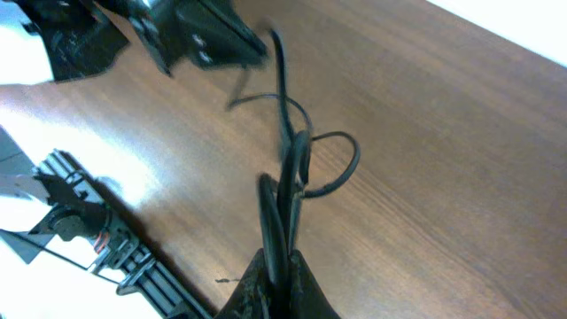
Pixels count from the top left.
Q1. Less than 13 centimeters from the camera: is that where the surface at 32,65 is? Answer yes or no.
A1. No.

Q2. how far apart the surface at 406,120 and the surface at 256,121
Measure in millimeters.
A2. 287

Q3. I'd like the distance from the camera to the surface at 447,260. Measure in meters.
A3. 0.460

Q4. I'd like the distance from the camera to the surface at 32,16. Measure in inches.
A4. 9.8

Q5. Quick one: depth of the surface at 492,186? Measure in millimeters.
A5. 484

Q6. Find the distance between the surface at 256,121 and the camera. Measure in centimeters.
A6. 57.9

